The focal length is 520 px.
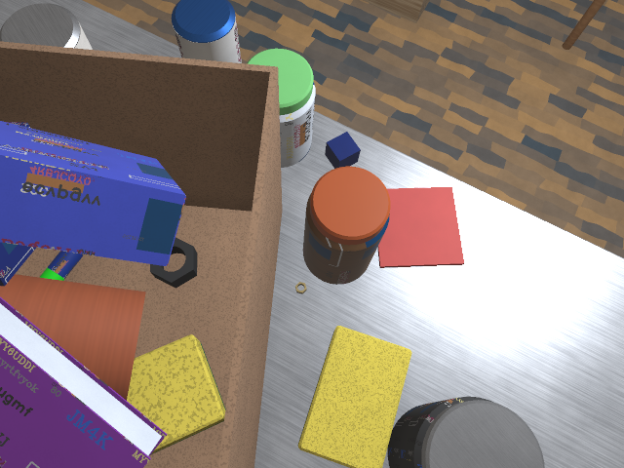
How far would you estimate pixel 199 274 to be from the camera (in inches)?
19.25

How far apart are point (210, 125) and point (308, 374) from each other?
0.233m

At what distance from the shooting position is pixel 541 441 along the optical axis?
0.453 metres

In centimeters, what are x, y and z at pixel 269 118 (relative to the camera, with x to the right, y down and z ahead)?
(-2.4, -6.6, 30.0)

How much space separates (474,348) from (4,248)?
384 mm

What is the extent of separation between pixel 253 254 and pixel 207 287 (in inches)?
8.98

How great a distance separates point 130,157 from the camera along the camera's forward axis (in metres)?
0.313

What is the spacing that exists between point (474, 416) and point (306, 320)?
18.4cm

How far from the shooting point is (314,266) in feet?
1.533

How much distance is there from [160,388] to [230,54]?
0.287 meters

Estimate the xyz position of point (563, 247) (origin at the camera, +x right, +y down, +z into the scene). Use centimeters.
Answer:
(24.7, 1.3, 51.7)

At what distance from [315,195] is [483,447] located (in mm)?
204

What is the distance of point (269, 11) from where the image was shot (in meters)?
1.711

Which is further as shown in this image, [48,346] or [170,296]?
[170,296]

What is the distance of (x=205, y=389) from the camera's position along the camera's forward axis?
419 millimetres

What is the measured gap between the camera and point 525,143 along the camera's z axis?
157.4 centimetres

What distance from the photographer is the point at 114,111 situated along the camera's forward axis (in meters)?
0.365

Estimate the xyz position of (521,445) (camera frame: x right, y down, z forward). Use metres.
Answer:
(0.133, 0.134, 0.334)

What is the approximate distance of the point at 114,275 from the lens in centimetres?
48.5
